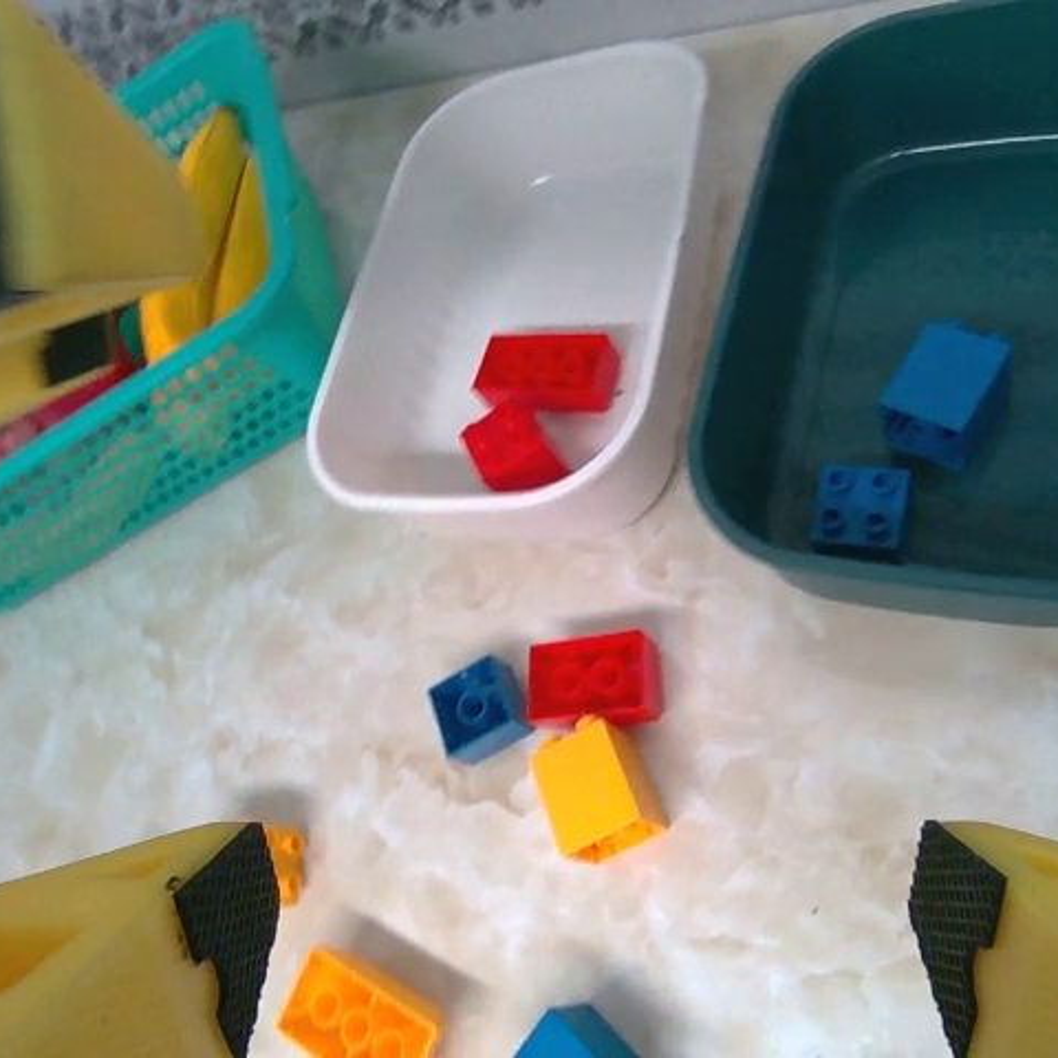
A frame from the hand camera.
For reaching the blue lego at (946, 397), does the blue brick at (481, 710) go up or down in the picture?
Answer: up
To bring the red lego at (594, 673) over to the blue lego at (946, 397), does the robot need to move it down or up in the image?
Answer: up
which direction does the blue lego at (946, 397) need to be dragged to reach the blue brick at (481, 710), right or left?
Answer: left
Which direction, right or left, gets the blue lego at (946, 397) over to the red lego at (594, 673)?
Answer: left
